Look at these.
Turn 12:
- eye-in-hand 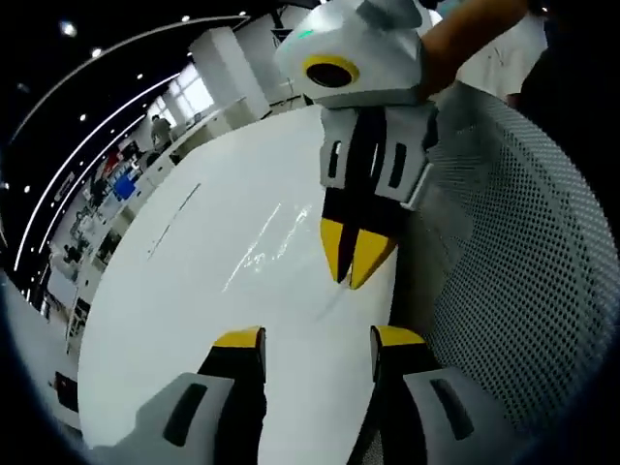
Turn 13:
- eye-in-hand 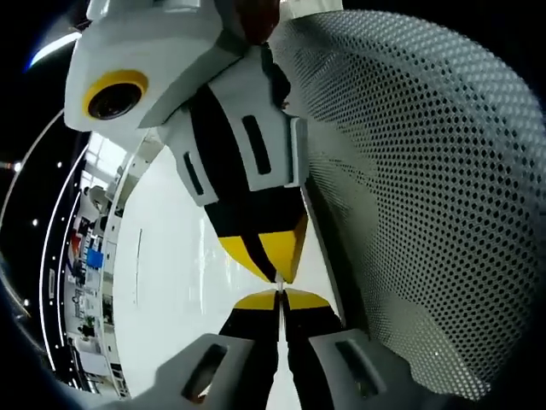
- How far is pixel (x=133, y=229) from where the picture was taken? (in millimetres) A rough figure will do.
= 599
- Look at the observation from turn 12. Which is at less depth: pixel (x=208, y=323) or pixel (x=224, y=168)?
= pixel (x=208, y=323)
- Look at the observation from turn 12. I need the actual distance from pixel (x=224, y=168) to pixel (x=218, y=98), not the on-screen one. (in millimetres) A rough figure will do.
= 4124
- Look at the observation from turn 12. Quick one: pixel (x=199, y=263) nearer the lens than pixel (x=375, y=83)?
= nope
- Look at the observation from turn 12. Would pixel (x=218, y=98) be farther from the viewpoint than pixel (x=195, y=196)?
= yep
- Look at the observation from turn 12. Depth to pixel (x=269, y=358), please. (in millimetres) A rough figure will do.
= 189
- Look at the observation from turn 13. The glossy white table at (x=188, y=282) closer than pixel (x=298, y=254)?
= nope
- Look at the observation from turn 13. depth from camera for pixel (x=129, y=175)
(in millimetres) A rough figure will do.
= 2070
